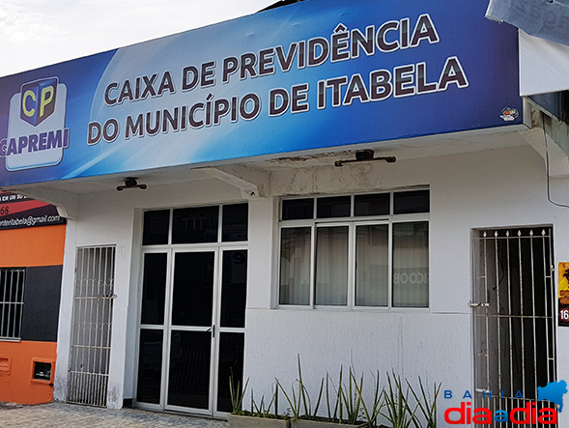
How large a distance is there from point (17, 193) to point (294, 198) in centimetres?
437

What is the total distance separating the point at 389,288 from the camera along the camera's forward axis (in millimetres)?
7746

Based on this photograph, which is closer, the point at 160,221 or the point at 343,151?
the point at 343,151

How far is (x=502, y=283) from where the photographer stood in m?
7.93

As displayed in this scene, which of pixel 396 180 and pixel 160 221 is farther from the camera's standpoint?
pixel 160 221

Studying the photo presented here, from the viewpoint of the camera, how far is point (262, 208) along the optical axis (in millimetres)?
8681

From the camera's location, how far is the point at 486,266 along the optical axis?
24.0 ft

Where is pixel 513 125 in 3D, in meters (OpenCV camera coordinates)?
(1.93, -0.75, 5.51)

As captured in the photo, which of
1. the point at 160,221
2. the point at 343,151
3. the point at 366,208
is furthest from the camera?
the point at 160,221

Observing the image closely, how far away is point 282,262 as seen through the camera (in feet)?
28.3

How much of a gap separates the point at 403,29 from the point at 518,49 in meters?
1.16

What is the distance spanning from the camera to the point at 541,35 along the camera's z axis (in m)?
5.12

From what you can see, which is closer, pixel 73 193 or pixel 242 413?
pixel 242 413

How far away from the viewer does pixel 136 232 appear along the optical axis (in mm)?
9976

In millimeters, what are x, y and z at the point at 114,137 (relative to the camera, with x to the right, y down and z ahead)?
(-2127, -955, 8199)

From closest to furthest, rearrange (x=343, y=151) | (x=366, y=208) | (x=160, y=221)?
(x=343, y=151) → (x=366, y=208) → (x=160, y=221)

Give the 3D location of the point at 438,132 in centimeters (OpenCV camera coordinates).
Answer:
(139, -74, 593)

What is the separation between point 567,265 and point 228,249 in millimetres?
4489

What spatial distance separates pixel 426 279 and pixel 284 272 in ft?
6.44

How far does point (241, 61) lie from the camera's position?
7278 mm

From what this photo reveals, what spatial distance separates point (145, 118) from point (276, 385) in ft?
11.9

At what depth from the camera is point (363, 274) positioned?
8.03 metres

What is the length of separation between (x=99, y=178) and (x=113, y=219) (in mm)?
1710
